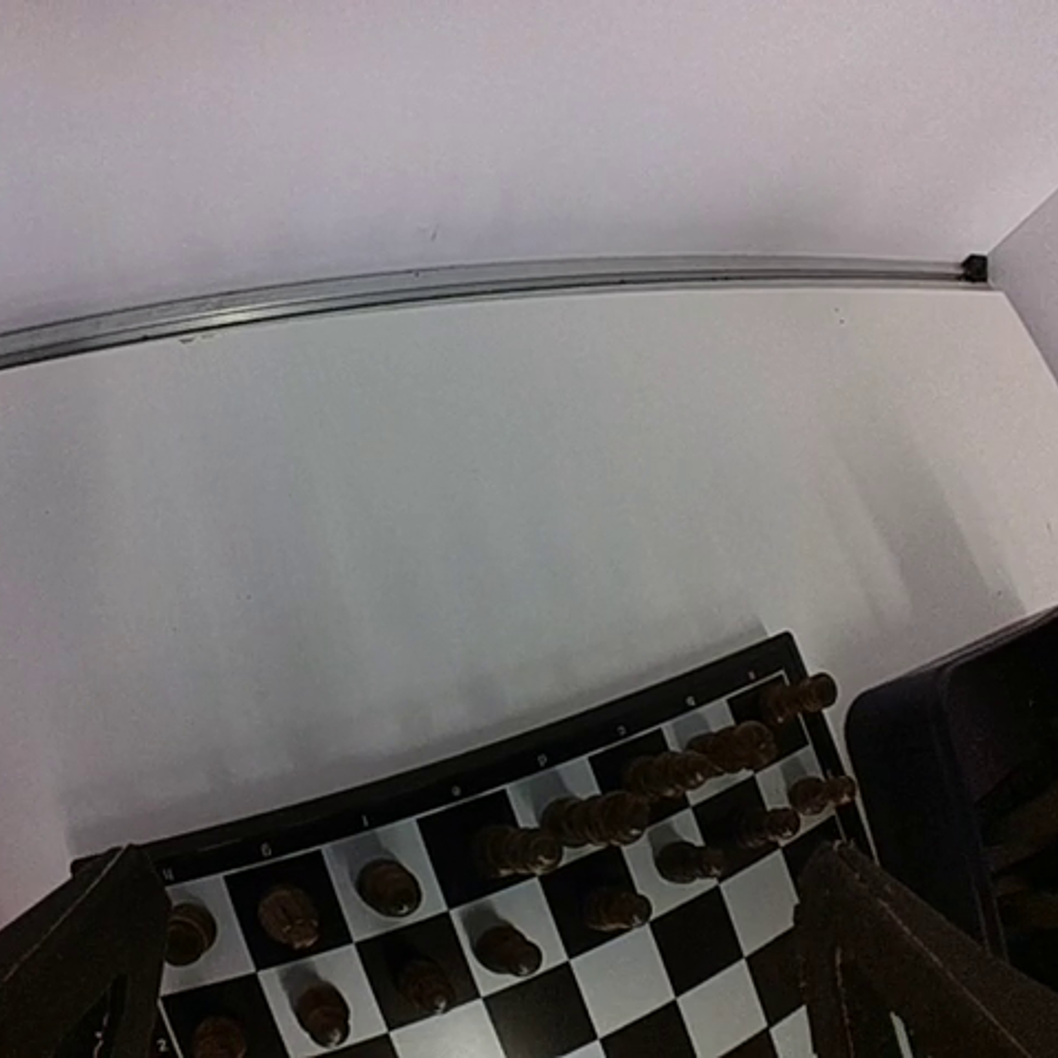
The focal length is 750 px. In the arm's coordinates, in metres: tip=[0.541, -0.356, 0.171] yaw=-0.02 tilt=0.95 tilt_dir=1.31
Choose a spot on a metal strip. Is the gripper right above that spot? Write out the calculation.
Metal strip: at (600, 274)
Spot straight below the gripper: (338, 883)
Error right in the picture: about 0.119 m
Error up in the picture: about 0.299 m
Picture right, in the arm's axes = (cos(yaw), sin(yaw)) = (cos(-0.02), sin(-0.02)) = (1.000, -0.020)
Picture up, in the arm's axes = (-sin(yaw), cos(yaw)) = (0.020, 1.000)
Move = error right * picture right + error up * picture up = 0.119 * (1.000, -0.020) + 0.299 * (0.020, 1.000) = (0.125, 0.297) m
New position = tip + move = (0.541, -0.356) + (0.125, 0.297) = (0.666, -0.059) m
Length of the move = sqrt(0.125^2 + 0.297^2) = 0.322 m
Lined up (within 0.02 m)? 0.322 >= 0.02, so no
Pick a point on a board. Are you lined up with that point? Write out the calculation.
Board: at (699, 981)
Spot straight below the gripper: (338, 883)
Error right in the picture: about 0.127 m
Error up in the picture: about -0.040 m
Picture right, in the arm's axes = (cos(yaw), sin(yaw)) = (cos(-0.02), sin(-0.02)) = (1.000, -0.020)
Picture up, in the arm's axes = (-sin(yaw), cos(yaw)) = (0.020, 1.000)
Move = error right * picture right + error up * picture up = 0.127 * (1.000, -0.020) + (-0.040) * (0.020, 1.000) = (0.126, -0.043) m
New position = tip + move = (0.541, -0.356) + (0.126, -0.043) = (0.667, -0.399) m
Length of the move = sqrt(0.126^2 + (-0.043)^2) = 0.133 m
Lined up (within 0.02 m)? 0.133 >= 0.02, so no
